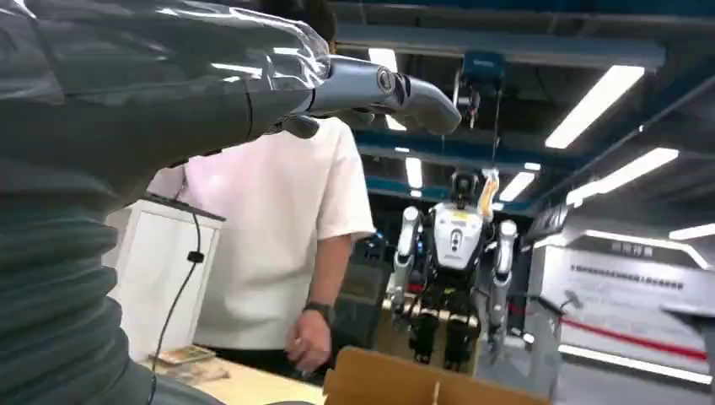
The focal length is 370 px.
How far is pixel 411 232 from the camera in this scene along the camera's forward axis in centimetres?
205.9

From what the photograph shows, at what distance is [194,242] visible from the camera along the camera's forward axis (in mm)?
677

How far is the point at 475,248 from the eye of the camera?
189.0 centimetres
